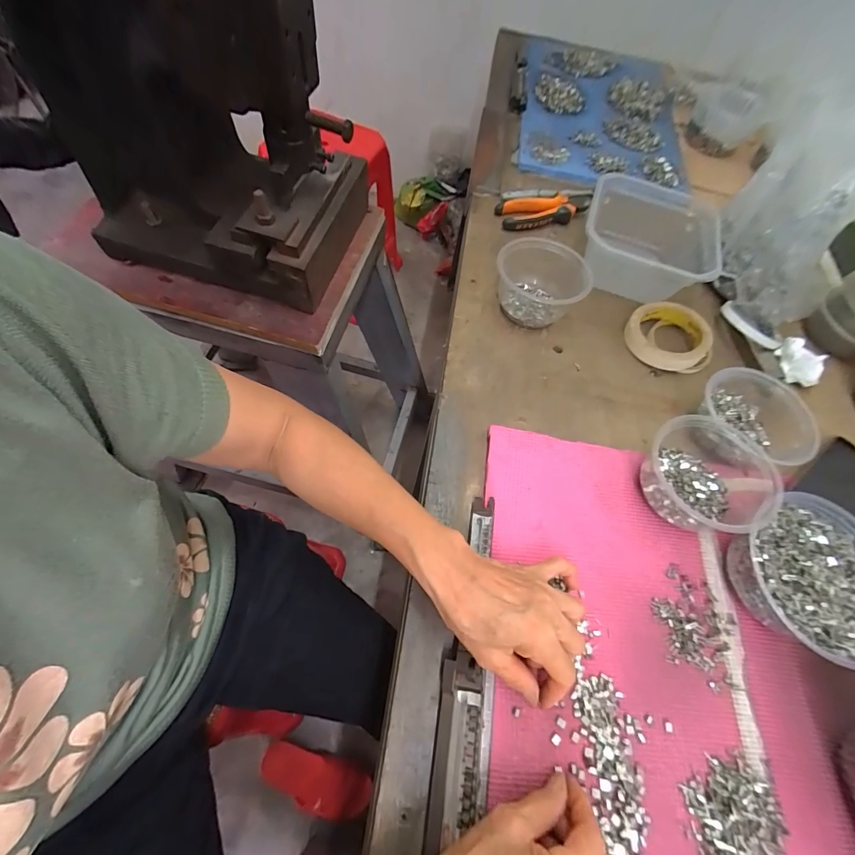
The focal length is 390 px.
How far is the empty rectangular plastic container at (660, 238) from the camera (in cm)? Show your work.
Edge pixels: (586, 238), (720, 238)
Real size across the line of sight: about 18.7 cm
Size in the image = 720 - 586 = 134 px
Depth = focal length * real size / size in the image = 390 * 18.7 / 134 = 54.4 cm
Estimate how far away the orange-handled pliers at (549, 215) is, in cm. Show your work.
Edge pixels: (495, 212), (588, 208)
Real size across the line of sight: about 14.5 cm
Size in the image = sqrt((588 - 495)^2 + (212 - 208)^2) = 93 px
Depth = focal length * real size / size in the image = 390 * 14.5 / 93 = 60.8 cm
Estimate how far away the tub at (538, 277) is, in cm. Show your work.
Edge pixels: (497, 283), (593, 283)
Real size across the line of sight: about 12.3 cm
Size in the image = 593 - 497 = 96 px
Depth = focal length * real size / size in the image = 390 * 12.3 / 96 = 50.0 cm
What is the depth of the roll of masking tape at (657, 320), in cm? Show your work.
Edge pixels: (623, 338), (713, 338)
Real size across the line of sight: about 11.7 cm
Size in the image = 713 - 623 = 90 px
Depth = focal length * real size / size in the image = 390 * 11.7 / 90 = 50.7 cm
